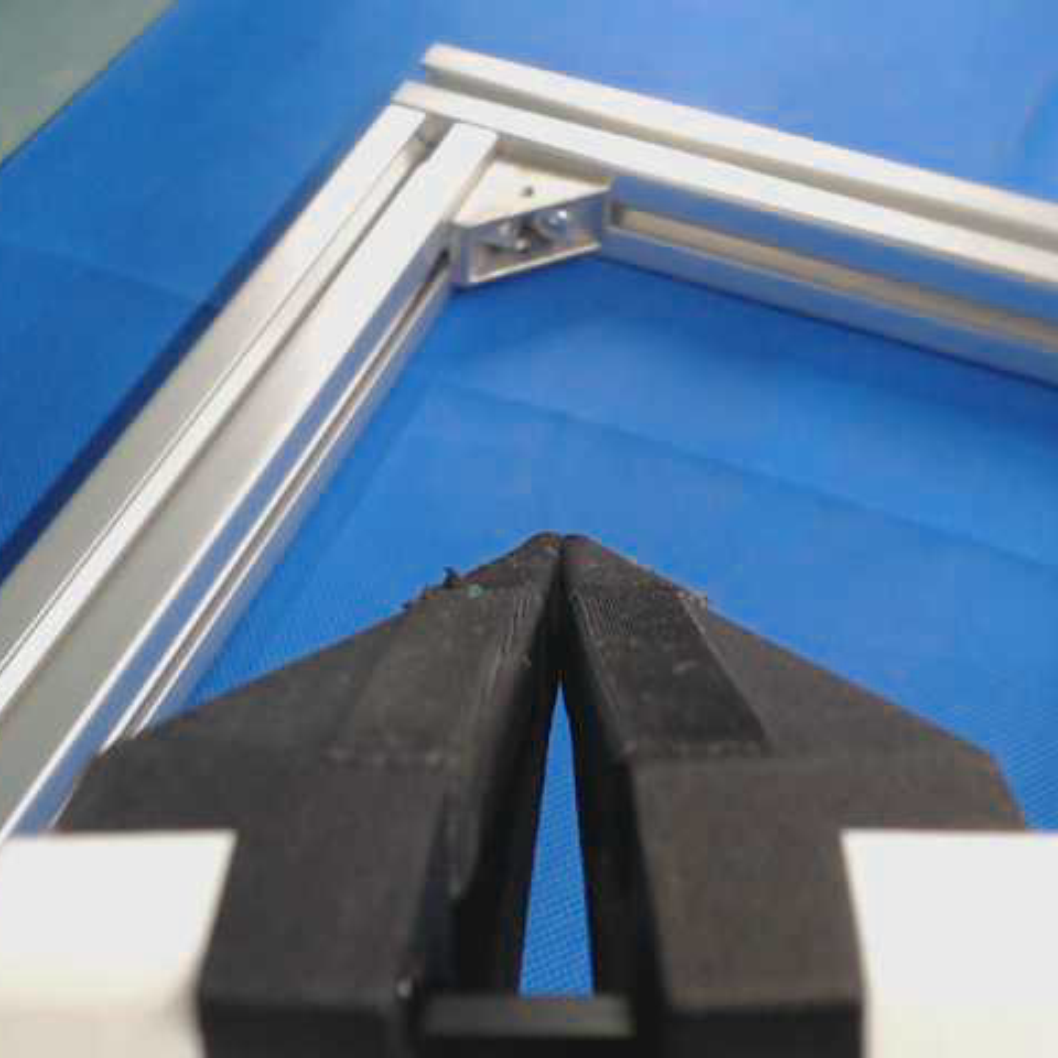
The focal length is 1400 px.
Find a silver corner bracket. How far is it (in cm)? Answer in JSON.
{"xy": [530, 219], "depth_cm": 33.3}
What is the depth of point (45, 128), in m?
0.376
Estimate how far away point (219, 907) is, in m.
0.067
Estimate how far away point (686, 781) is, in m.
0.075
